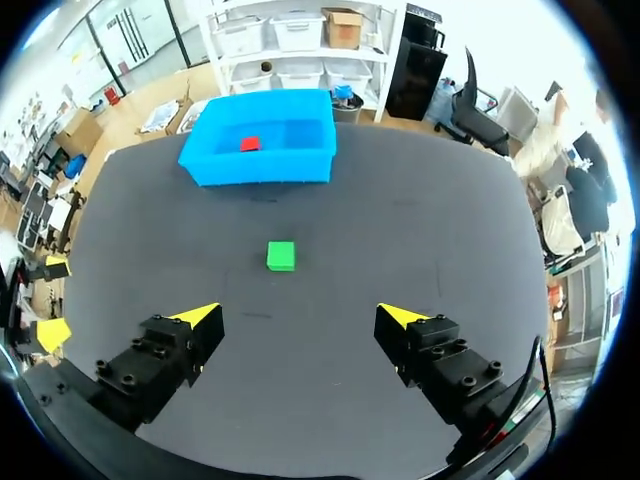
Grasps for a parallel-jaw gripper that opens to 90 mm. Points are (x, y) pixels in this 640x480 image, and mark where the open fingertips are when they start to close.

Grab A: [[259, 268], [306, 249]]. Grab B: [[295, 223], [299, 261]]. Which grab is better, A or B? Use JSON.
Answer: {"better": "A", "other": "finger_hits_object"}

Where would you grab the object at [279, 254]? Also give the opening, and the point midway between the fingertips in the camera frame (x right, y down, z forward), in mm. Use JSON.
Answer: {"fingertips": [[263, 259], [303, 259]], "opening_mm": 51, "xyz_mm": [-31, 32, 260]}

